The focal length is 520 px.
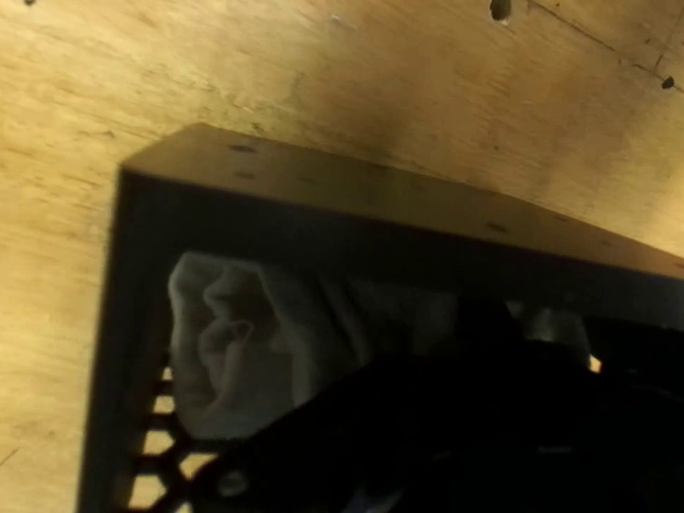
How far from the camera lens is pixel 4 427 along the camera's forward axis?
21.9 cm

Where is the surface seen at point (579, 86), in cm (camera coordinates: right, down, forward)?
(10.4, -7.4, 22.1)

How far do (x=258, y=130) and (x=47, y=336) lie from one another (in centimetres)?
11.4

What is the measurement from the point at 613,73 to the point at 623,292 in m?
0.17

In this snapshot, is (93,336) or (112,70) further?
(93,336)

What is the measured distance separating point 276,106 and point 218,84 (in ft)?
0.07

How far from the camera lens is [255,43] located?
19.6cm

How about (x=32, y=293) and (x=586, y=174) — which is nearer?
(x=32, y=293)

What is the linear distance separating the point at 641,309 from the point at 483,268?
36 mm

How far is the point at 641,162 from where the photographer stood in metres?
0.24

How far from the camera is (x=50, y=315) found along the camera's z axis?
0.21 m

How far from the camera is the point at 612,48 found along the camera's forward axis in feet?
0.72

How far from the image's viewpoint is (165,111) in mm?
197

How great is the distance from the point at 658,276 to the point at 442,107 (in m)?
0.14

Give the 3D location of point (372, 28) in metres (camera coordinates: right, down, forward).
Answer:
(0.012, -0.087, 0.201)

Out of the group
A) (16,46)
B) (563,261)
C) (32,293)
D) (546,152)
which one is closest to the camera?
(563,261)

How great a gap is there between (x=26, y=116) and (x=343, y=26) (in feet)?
0.38

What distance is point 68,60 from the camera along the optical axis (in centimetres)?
18.8

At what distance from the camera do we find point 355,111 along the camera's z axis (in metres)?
0.21

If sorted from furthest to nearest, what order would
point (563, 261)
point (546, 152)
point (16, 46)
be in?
point (546, 152) > point (16, 46) > point (563, 261)

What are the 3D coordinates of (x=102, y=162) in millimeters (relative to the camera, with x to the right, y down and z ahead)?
(-86, -34, 199)

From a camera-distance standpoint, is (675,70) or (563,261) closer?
(563,261)

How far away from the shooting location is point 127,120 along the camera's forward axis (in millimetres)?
196
